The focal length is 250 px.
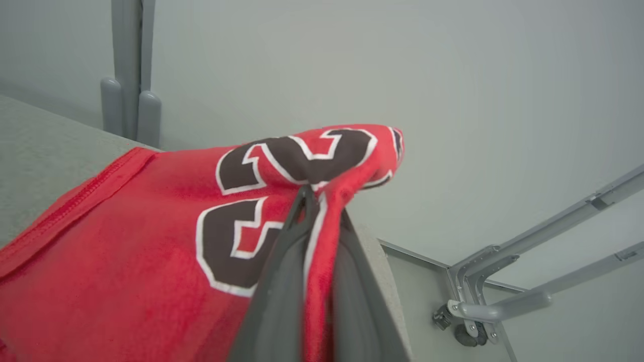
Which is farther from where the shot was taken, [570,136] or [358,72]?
[570,136]

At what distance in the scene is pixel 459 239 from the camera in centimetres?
79.5

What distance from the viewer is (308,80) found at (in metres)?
0.462

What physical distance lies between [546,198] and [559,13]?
0.533 m

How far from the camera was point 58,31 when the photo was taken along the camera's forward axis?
393mm

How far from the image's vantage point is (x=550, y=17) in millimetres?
379

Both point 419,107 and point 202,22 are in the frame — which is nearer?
point 202,22

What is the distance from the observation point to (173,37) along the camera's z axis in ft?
1.346

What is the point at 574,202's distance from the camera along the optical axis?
0.698m

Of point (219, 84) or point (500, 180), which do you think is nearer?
point (219, 84)

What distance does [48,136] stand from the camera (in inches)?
7.88

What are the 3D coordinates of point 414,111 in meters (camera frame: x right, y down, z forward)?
(0.194, -0.139, 0.505)

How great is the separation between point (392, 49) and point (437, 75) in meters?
0.104

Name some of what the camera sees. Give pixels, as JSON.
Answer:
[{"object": "folded jersey", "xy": [126, 241]}]

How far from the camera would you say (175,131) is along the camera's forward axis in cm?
55.0

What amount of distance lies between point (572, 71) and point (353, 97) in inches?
16.27

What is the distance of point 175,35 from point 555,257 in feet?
3.497

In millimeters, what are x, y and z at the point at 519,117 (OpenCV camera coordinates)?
(423, -128, 508)
